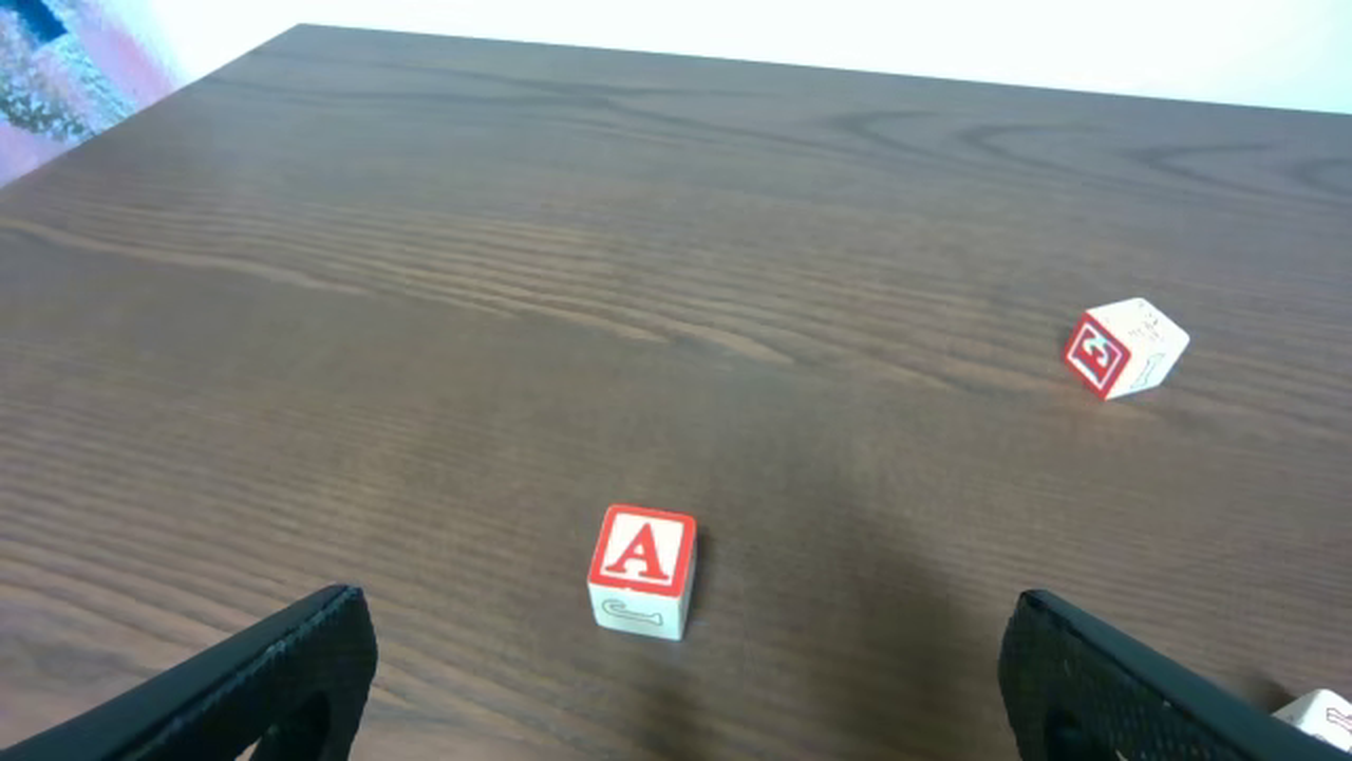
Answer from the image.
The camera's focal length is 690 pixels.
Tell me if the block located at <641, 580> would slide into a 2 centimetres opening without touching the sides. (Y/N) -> N
